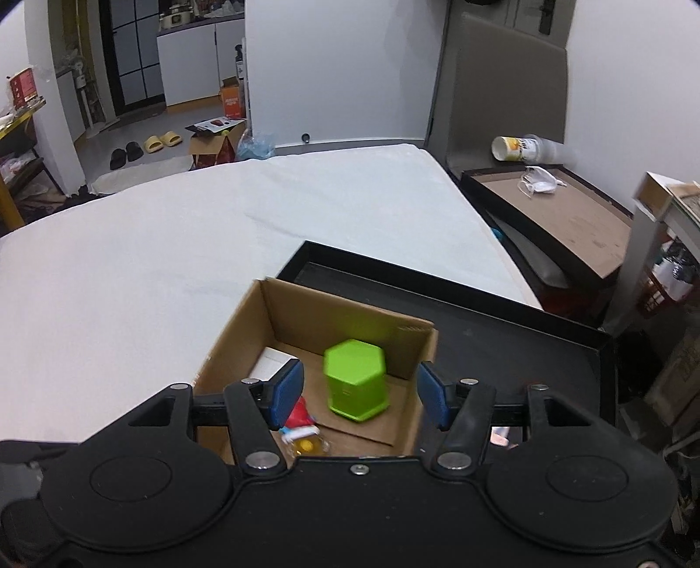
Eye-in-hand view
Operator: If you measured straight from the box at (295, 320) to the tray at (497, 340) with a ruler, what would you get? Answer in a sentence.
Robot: That's roughly 9.1 inches.
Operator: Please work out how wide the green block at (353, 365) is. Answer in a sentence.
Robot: I'd put it at 1.9 inches.
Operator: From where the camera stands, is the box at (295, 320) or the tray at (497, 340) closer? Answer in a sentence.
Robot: The box is in front.
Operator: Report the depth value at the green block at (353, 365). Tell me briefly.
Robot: About 10.4 inches from the camera.
